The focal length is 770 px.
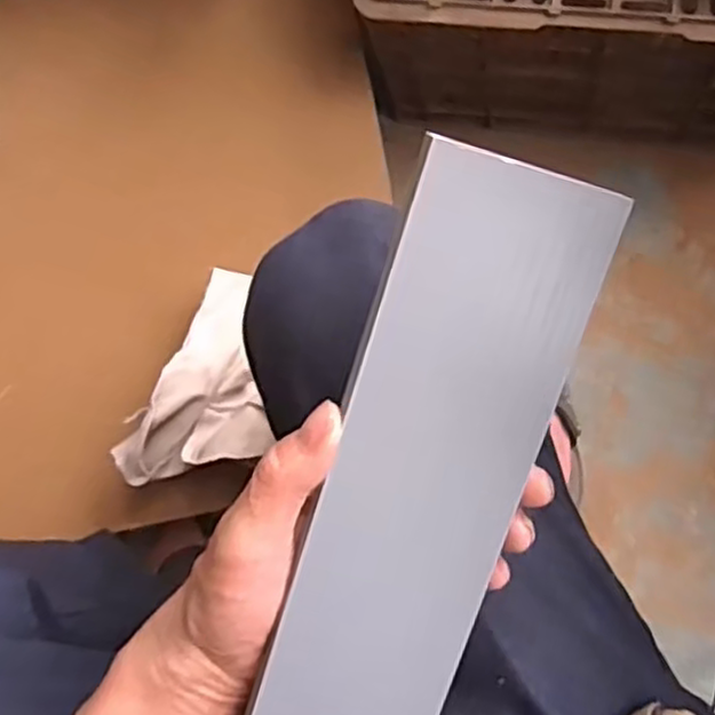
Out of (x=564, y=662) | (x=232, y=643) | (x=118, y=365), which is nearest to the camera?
(x=232, y=643)

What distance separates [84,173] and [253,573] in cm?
58.6

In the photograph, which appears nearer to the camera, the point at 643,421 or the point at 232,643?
the point at 232,643

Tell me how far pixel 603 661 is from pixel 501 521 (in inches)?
5.18

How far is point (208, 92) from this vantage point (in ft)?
2.575

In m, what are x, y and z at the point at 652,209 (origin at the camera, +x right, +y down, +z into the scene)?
(0.337, -0.168, 0.816)

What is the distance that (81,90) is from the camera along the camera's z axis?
0.792 m

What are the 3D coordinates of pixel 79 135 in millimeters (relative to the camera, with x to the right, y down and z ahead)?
(-258, -219, 792)

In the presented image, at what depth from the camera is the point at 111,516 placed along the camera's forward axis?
74.9 cm

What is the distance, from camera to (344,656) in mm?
344

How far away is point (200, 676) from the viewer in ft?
1.125

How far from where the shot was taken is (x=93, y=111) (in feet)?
2.600

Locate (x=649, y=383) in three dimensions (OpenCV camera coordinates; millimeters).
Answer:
(329, 28, 819)

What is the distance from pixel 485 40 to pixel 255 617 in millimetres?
575

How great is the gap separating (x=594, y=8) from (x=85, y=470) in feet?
2.004

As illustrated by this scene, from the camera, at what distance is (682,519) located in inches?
31.15

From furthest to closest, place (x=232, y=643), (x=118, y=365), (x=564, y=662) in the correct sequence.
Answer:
(x=118, y=365) → (x=564, y=662) → (x=232, y=643)

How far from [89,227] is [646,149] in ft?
1.900

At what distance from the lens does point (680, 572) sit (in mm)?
779

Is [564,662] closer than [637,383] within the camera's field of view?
Yes

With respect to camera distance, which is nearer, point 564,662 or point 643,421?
point 564,662

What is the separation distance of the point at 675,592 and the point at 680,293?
1.046ft

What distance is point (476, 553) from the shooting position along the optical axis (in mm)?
331
